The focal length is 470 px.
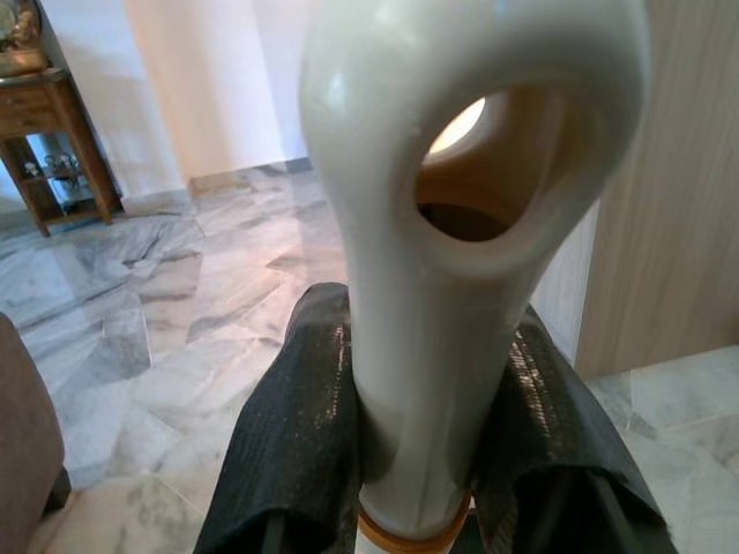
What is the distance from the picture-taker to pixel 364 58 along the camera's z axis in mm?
56

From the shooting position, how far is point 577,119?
64 mm

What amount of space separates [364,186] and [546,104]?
28mm

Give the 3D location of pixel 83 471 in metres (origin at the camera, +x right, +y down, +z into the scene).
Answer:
(-0.638, 0.429, 1.020)

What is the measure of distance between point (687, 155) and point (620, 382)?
514 millimetres

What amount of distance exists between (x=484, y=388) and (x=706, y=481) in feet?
3.482

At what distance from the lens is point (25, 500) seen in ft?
2.682

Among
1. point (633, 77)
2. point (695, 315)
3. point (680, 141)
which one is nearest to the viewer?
point (633, 77)

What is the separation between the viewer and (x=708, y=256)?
0.977 meters

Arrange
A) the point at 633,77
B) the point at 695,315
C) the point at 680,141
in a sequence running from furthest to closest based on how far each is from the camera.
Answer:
the point at 695,315 > the point at 680,141 > the point at 633,77

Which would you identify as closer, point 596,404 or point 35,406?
point 596,404

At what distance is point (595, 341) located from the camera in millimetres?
1025

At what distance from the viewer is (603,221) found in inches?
34.62

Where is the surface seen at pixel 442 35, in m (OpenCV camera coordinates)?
(0.007, -0.027, 0.052)

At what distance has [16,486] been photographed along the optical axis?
79.7 centimetres

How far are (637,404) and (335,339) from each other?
113.5 centimetres

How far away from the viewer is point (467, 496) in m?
0.076

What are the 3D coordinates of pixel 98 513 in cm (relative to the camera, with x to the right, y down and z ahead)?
(-54.9, 47.3, 92.7)

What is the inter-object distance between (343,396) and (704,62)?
987 mm

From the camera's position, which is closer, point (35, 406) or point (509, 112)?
point (509, 112)

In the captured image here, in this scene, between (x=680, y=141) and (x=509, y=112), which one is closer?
(x=509, y=112)

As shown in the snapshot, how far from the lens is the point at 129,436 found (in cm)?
109.2

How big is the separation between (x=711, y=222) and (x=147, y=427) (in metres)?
1.314
